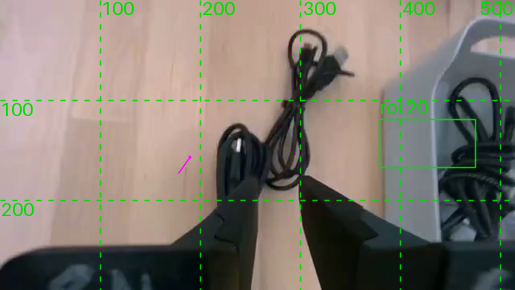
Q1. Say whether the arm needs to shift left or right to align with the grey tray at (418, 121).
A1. right

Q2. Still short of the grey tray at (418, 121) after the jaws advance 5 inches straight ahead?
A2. no

